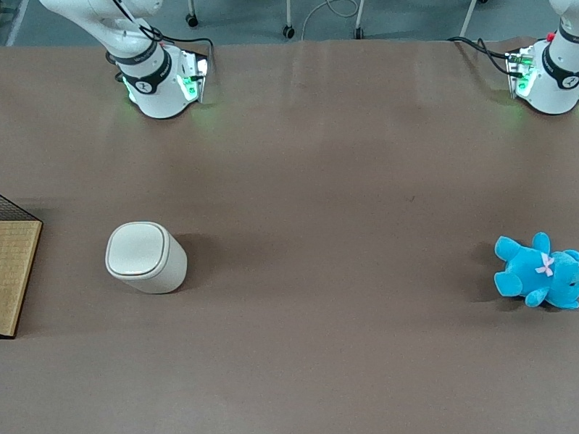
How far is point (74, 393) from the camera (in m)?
1.04
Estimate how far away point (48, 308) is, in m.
1.12
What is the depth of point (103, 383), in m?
1.05
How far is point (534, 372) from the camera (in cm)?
103.6
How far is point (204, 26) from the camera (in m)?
2.47
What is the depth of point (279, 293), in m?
1.12
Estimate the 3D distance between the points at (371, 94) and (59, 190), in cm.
85.0
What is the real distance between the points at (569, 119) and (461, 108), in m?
0.28
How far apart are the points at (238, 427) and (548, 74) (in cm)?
111.4
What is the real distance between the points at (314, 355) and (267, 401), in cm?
14.0
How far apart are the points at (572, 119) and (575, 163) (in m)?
0.13
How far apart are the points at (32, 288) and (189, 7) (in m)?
1.92
